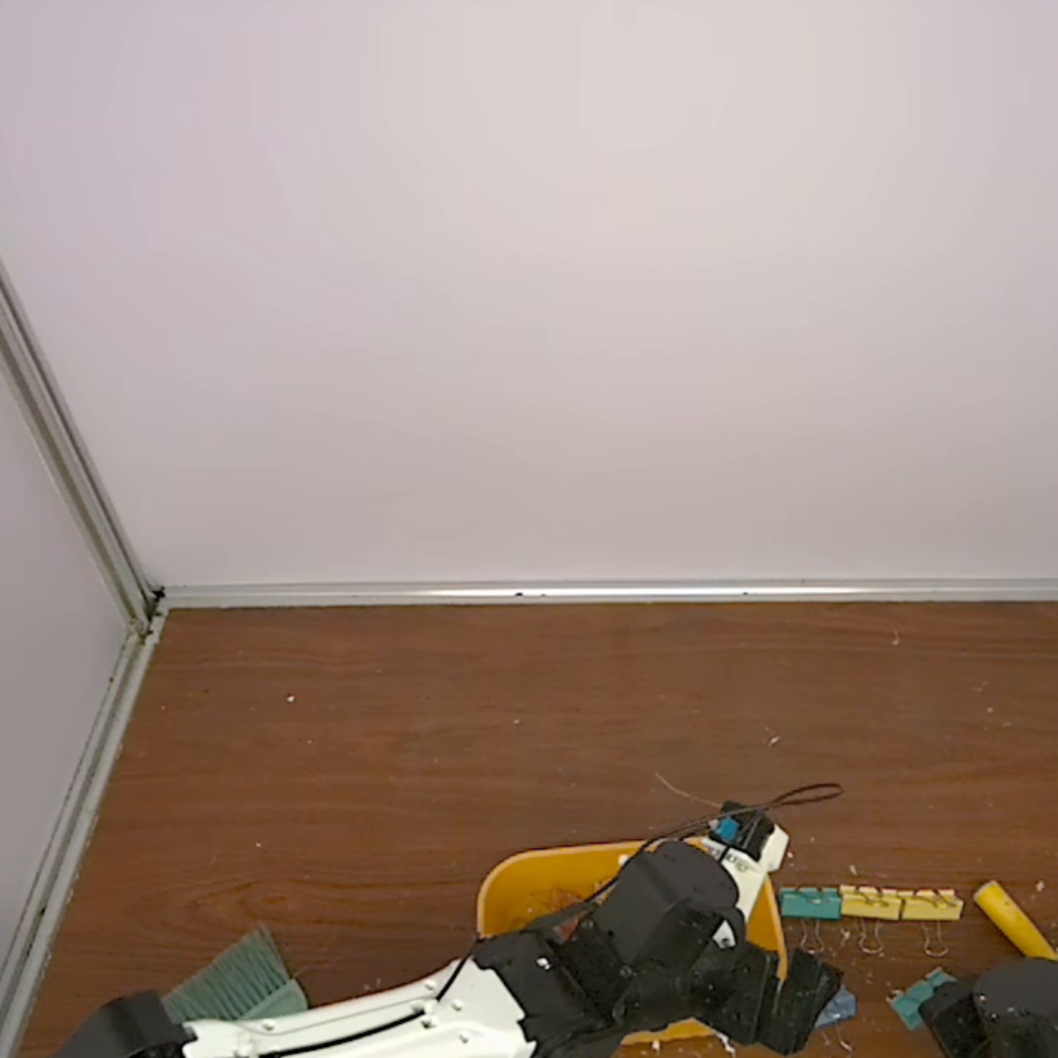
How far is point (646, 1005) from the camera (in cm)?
66.6
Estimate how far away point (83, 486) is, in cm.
113.5
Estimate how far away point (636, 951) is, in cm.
62.3
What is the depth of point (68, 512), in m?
1.15
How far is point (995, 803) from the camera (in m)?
1.06
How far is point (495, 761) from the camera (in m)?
1.10
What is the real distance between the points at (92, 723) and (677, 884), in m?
0.83
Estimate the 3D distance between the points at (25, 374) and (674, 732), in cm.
70.1
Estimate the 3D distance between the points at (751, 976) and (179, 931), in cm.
54.1
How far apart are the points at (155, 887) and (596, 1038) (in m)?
0.57
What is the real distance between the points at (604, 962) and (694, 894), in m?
0.07
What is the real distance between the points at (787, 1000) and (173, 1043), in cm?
39.7
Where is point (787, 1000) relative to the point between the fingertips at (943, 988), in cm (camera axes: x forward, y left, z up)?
-13.2, 14.2, 2.7
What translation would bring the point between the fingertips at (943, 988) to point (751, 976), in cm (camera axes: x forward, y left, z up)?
-13.6, 16.6, 4.4
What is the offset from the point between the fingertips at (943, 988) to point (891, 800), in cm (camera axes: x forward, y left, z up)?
20.9, -1.5, 12.5
